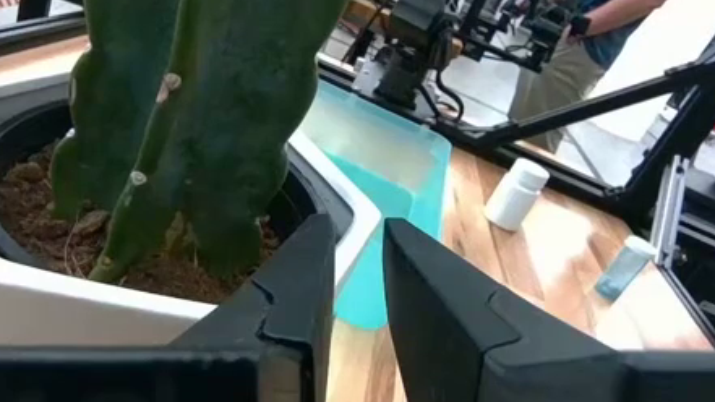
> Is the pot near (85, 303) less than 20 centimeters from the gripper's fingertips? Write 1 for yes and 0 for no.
1
